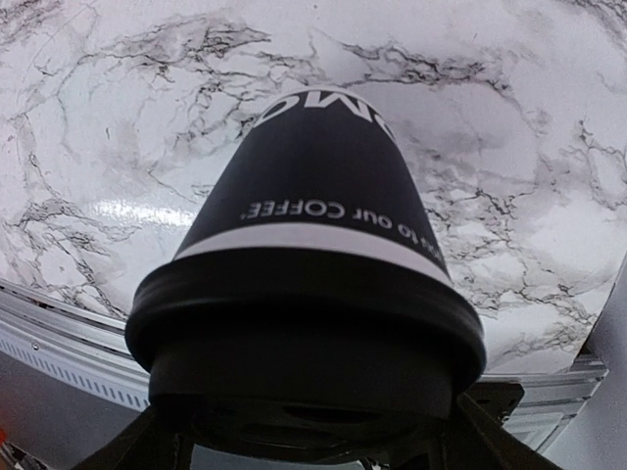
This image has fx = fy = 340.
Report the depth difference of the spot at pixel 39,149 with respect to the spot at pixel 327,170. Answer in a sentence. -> The range offset of the spot at pixel 39,149 beyond the spot at pixel 327,170 is 126mm.
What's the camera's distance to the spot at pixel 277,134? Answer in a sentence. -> The distance from the camera to the spot at pixel 277,134 is 90mm.
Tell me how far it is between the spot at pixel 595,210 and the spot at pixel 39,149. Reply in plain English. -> Straight-line distance, the spot at pixel 595,210 to the spot at pixel 39,149: 416mm.
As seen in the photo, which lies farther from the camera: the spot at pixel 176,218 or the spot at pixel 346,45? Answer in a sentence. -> Of the spot at pixel 176,218 and the spot at pixel 346,45, the more distant from the viewpoint is the spot at pixel 176,218.
